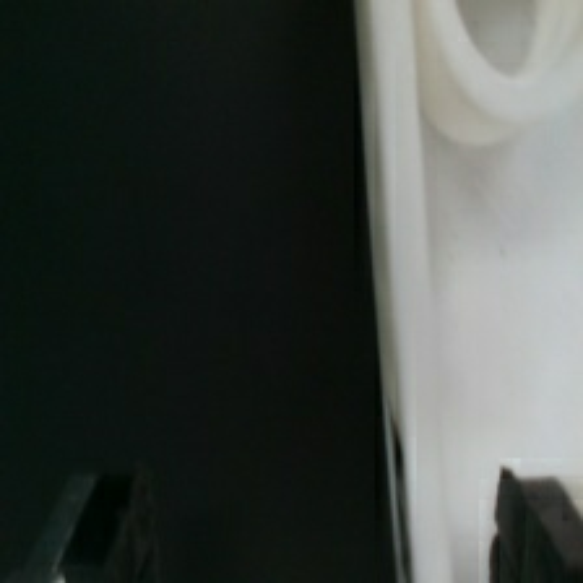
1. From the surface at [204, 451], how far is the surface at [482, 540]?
approx 0.068 meters
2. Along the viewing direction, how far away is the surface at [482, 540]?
Depth: 0.097 meters.
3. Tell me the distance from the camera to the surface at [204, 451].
The surface at [204, 451] sits about 0.104 meters away.
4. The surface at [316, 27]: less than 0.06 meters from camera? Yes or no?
no
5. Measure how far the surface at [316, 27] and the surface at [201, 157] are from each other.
Roughly 0.032 meters in a straight line.
